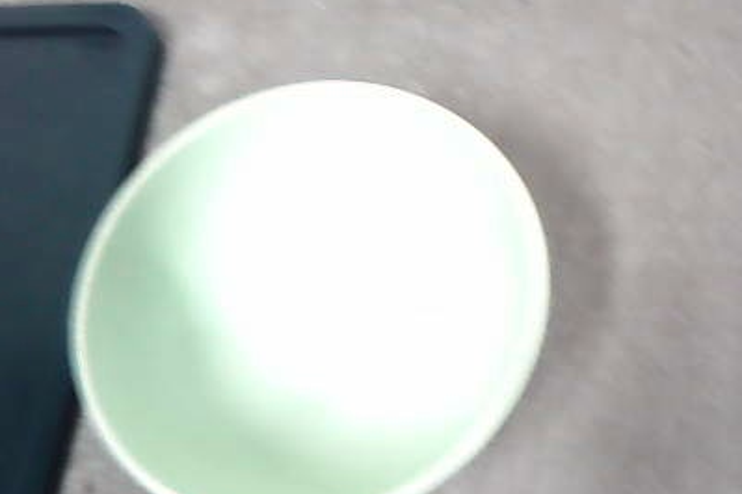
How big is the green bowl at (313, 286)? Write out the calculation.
Physical size ≈ 13.7 cm
Edge pixels: (113, 454), (506, 160)
Size in pixels = √((506 − 113)² + (454 − 160)²) = 491 px
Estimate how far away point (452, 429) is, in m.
0.26
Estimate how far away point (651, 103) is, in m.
0.30
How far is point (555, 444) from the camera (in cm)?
26.7
